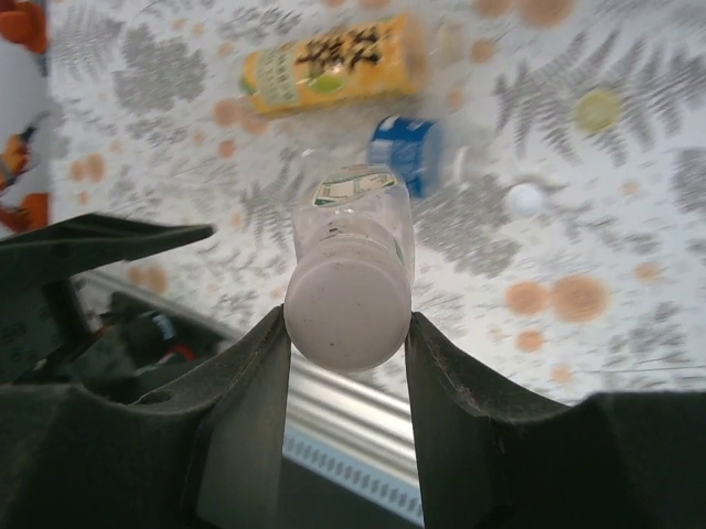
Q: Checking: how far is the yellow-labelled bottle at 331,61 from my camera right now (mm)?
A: 354 mm.
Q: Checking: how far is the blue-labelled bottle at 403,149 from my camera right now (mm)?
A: 340 mm.
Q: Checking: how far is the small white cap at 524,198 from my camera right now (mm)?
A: 364 mm.
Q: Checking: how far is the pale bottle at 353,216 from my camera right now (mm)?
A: 178 mm.
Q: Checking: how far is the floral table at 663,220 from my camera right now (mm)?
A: 324 mm.
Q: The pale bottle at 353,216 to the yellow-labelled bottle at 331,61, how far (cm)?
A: 23.0 cm.
